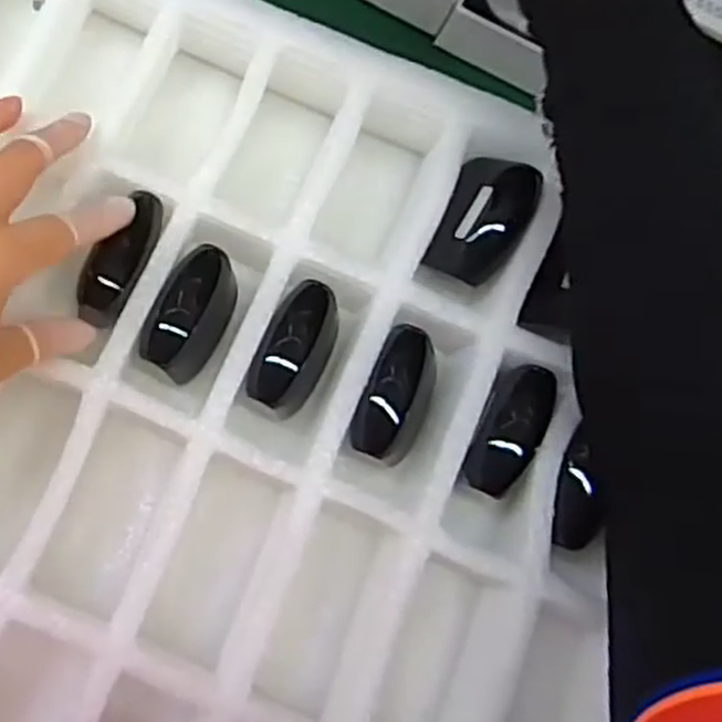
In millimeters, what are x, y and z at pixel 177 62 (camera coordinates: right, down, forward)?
(-97, -155, 395)

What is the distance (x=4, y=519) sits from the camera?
0.338 m

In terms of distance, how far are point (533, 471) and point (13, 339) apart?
0.741 feet

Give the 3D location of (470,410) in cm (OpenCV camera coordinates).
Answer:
(4.1, 2.0, 36.4)

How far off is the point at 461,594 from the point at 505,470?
0.065 metres

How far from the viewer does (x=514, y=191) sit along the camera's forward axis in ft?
1.267

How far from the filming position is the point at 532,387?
1.222 ft

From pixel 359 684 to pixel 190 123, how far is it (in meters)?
0.272

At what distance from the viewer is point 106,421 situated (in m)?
0.355

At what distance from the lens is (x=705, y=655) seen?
1.097 feet

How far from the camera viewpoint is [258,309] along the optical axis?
0.347m

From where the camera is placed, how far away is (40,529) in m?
0.303

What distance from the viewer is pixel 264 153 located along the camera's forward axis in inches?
15.87

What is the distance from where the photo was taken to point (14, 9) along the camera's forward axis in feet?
1.224

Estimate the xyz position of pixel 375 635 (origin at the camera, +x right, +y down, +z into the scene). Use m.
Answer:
(0.001, 0.110, 0.338)

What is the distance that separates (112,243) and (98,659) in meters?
0.174
